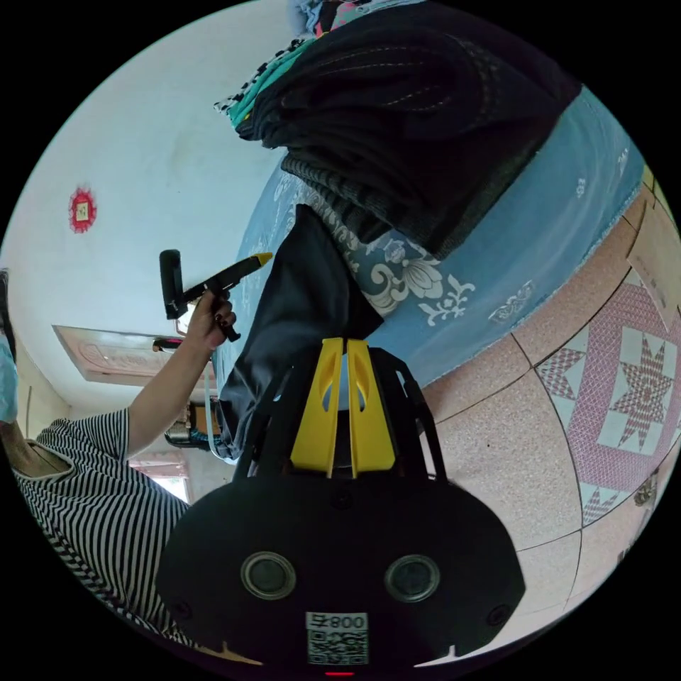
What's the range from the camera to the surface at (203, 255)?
The camera is 1349 millimetres from the surface at (203, 255).

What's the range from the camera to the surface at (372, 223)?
The camera is 203 millimetres from the surface at (372, 223).

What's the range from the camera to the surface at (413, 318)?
The camera is 292 millimetres from the surface at (413, 318).

